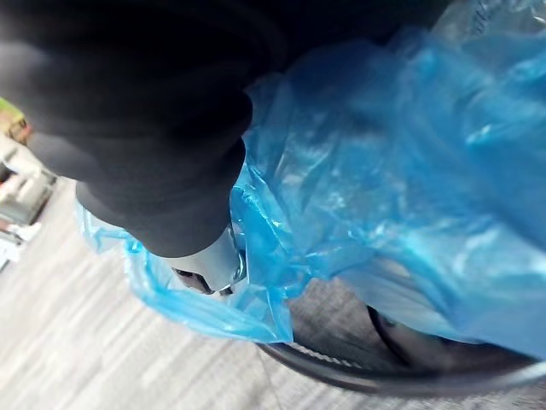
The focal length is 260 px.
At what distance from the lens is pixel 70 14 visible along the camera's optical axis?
8.2 cm

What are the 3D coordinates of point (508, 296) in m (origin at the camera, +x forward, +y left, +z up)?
(0.081, -0.078, -0.026)

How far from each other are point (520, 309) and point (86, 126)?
0.172 metres

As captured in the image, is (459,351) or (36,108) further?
(459,351)

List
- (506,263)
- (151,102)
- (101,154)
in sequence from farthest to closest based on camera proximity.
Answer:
1. (101,154)
2. (506,263)
3. (151,102)

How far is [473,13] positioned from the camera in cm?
11.4

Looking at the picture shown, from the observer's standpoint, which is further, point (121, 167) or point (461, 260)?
point (121, 167)

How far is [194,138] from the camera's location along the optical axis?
0.065 metres

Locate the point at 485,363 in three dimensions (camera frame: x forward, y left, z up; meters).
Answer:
(0.203, -0.177, -0.120)

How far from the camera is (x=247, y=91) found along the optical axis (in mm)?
108

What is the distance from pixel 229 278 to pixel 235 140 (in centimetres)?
6.9

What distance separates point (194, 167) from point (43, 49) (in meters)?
0.075

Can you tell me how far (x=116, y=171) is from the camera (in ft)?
0.396

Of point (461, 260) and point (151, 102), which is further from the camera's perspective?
point (461, 260)

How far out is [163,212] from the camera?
0.079m

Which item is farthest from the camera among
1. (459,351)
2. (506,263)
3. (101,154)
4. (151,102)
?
(459,351)

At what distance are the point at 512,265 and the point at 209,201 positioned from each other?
0.098 m

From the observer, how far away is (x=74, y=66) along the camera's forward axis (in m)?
0.090

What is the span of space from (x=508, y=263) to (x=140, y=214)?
0.117m

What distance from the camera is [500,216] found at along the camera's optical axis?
9.2cm

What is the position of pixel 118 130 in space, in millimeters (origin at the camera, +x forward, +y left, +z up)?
(107, 61, 35)

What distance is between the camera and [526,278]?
0.078 metres

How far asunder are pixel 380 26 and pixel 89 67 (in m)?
0.110
